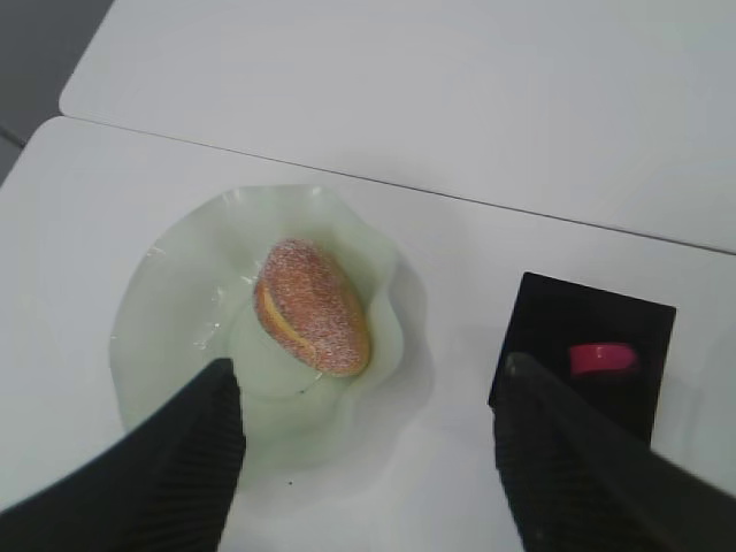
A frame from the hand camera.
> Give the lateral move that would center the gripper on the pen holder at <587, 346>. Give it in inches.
right by 4.3
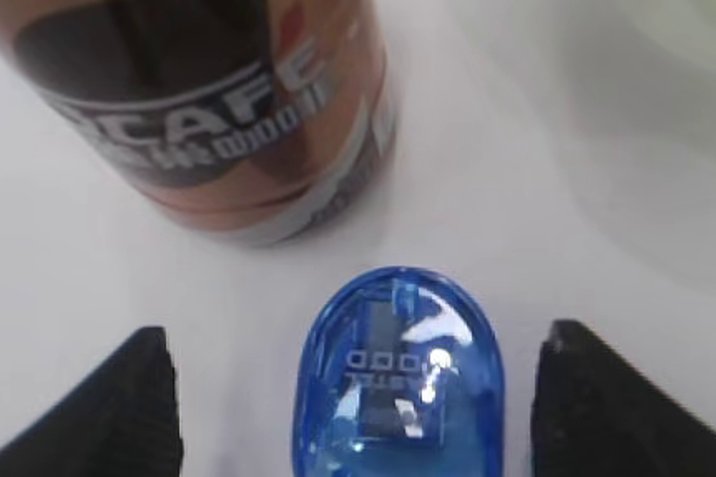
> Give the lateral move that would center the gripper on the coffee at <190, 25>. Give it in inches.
left by 0.8
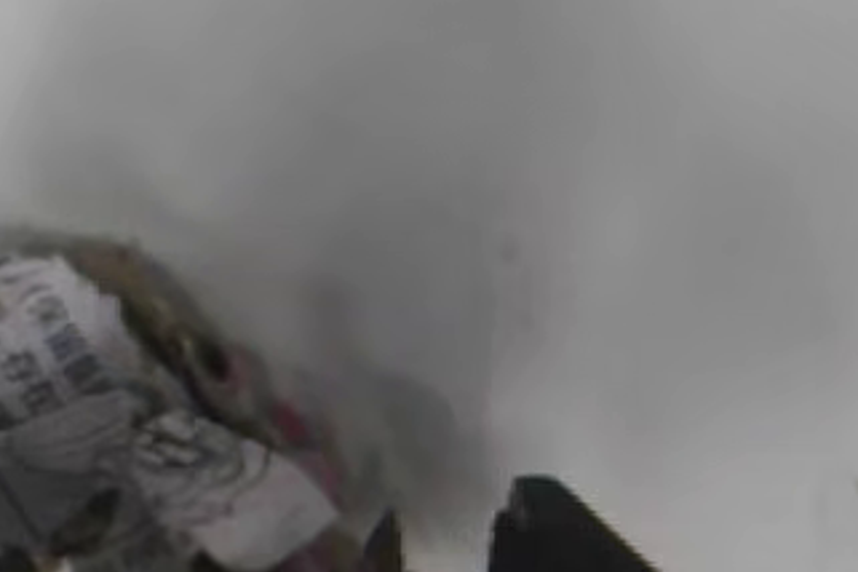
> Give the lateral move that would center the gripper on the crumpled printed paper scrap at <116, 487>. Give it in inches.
left by 0.4
